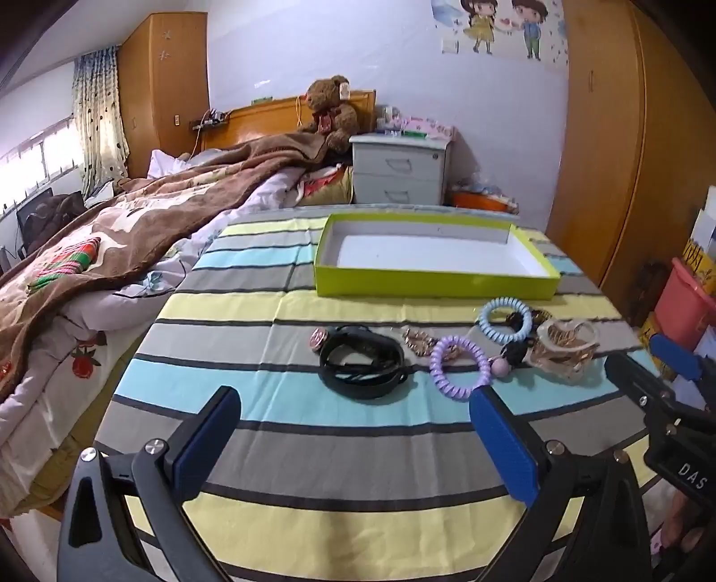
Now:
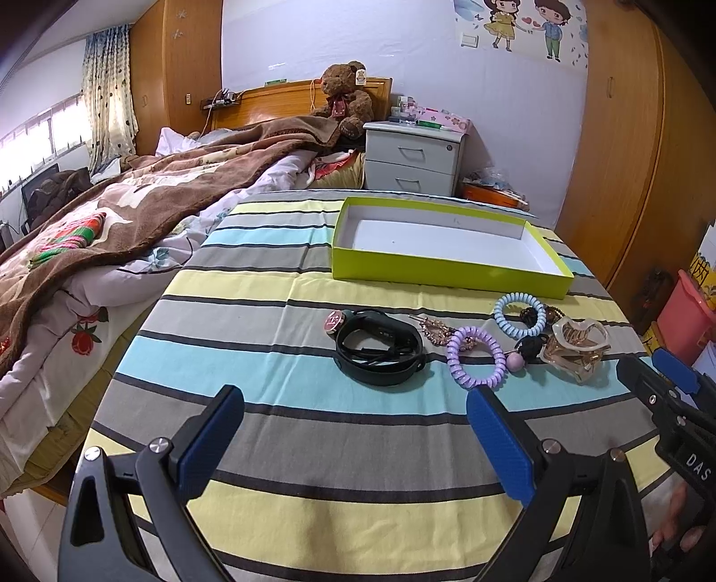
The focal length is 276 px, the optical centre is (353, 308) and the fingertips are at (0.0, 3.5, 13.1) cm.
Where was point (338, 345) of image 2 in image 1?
[322, 362]
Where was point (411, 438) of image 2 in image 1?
[396, 449]
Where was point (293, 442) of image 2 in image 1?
[281, 455]
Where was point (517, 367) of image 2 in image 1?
[503, 372]
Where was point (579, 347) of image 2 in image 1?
[567, 348]
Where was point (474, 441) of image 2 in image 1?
[462, 448]
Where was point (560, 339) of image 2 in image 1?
[546, 341]
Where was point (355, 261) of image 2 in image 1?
[339, 277]
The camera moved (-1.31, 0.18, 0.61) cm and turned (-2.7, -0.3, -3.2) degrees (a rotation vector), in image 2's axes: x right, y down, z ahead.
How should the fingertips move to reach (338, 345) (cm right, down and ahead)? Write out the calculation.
In image 1: (322, 362)
Lens distortion: small
With the camera's turn undone = (322, 362) rotated by (2.7, 0.3, 3.2) degrees = (321, 347)
Parallax in x = 321 − 338 = -17 px
Pixels from centre = 321 − 353 = -32 px
Depth = (focal length × move right − pixels from centre × move ahead) / parallax = (276 × (-1.31) − (-32) × 0.61) / (-17) = (-361.56 − (-19.52)) / (-17) = -342.04 / (-17) = 20.1 cm
Right of the camera = (x − centre x) × depth / focal length = (338 − 353) × 20.1 / 276 = -1.1 cm
Down from the camera = (y − centre y) × depth / focal length = (345 − 308) × 20.1 / 276 = 2.7 cm
From the fingertips = (right, down, depth) − fingertips = (-1.1, 2.7, 20.1) − (0.0, 3.5, 13.1) = (-1.1, -0.8, 7.0) cm
Between the fingers? no
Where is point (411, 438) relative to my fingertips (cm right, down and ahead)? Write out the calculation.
In image 1: (396, 449)
Lens distortion: too large to triangulate
Depth by eye ≈ 15.4 cm
Right of the camera ≈ 3.6 cm
Down from the camera ≈ 8.1 cm
From the fingertips = (right, down, depth) − fingertips = (3.6, 8.1, 15.4) − (0.0, 3.5, 13.1) = (3.6, 4.6, 2.3) cm
Between the fingers? no
